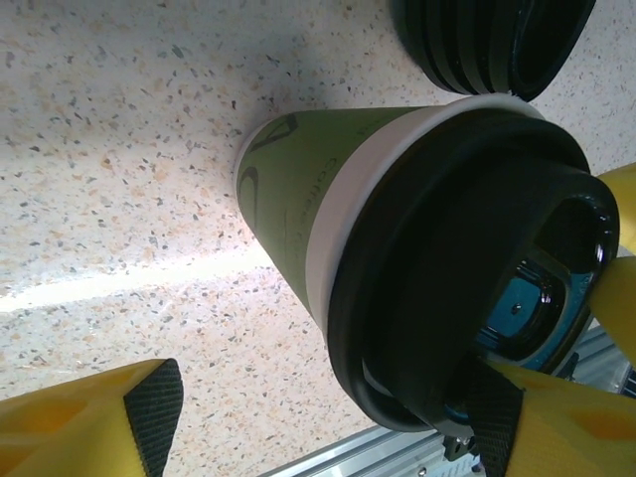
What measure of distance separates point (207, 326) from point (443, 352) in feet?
0.500

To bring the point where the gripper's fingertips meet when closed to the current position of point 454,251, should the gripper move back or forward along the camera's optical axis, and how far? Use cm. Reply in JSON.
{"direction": "back", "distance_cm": 2.0}

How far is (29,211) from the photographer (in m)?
0.144

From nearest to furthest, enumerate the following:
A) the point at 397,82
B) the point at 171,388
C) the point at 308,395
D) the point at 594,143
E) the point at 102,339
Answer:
the point at 171,388
the point at 102,339
the point at 397,82
the point at 308,395
the point at 594,143

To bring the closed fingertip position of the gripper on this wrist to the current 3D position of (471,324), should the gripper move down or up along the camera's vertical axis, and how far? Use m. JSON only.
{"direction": "up", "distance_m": 0.019}

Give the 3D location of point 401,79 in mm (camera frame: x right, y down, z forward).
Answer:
(45, -85, 205)

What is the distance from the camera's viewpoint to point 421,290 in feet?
0.248

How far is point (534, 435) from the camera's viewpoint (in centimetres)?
6.6

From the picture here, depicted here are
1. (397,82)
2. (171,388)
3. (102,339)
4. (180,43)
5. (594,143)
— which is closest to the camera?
(171,388)

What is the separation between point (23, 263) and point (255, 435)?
0.548ft

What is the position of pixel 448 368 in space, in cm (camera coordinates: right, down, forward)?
(2.5, 2.5, 7.3)

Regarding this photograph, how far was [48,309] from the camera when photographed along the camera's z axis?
0.522 feet

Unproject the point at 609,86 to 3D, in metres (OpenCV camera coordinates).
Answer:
(0.231, -0.120, 0.303)

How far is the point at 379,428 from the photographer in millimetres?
309

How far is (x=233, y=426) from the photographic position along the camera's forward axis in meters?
0.232

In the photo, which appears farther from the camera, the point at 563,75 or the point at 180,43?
the point at 563,75

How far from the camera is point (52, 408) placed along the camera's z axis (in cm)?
7.0

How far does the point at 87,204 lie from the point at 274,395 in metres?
0.155

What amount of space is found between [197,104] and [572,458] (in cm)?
16.2

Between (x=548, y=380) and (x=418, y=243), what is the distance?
1.47 inches

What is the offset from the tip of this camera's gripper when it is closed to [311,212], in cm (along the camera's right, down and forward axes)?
(-0.3, -4.1, 0.2)

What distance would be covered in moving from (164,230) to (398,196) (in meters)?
0.127

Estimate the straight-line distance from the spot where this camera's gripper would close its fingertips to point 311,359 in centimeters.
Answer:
15.7

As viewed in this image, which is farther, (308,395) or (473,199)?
(308,395)

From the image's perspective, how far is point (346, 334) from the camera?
0.081 meters

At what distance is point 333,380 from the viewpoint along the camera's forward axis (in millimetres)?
261

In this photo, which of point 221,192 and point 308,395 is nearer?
point 221,192
